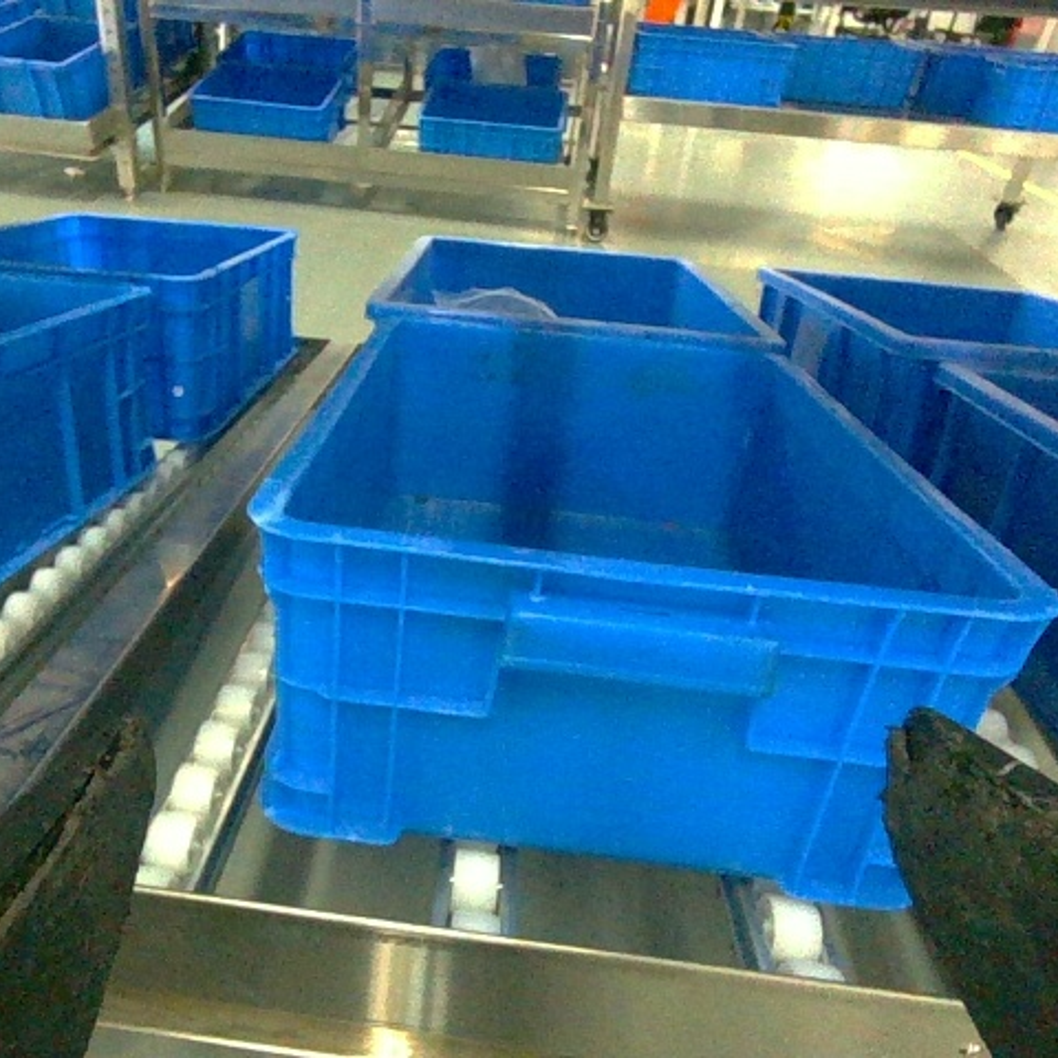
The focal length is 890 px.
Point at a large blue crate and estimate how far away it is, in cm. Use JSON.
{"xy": [613, 600], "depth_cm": 34.2}
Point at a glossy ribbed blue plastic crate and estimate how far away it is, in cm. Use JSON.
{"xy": [217, 276], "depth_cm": 83.5}
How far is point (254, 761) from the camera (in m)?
0.498
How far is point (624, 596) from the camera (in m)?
0.340
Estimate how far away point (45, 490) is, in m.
0.639
